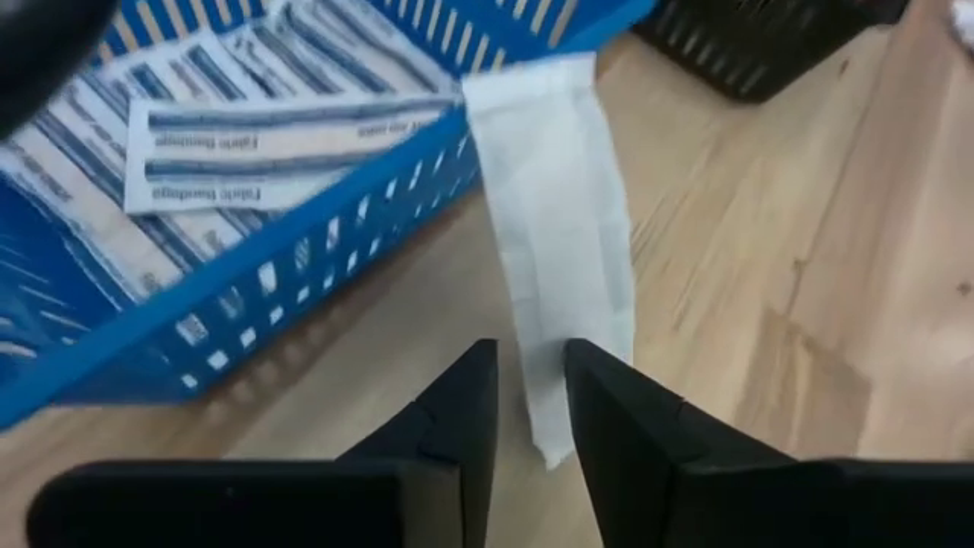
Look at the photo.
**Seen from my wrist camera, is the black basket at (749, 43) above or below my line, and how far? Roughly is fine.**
7 cm up

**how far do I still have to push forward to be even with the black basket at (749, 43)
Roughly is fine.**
~10 cm

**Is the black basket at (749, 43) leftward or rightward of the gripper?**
Right

